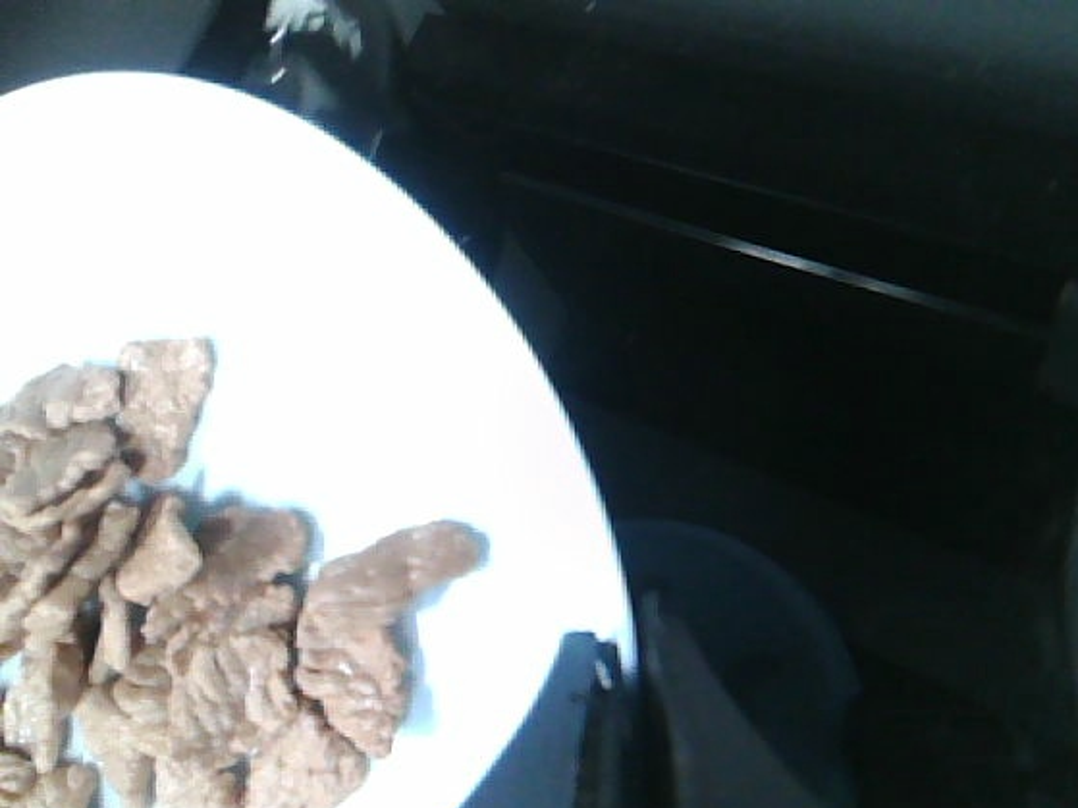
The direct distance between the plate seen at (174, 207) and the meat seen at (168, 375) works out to 1 inch.
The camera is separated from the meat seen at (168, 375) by 6 inches.
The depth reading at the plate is 5 inches.
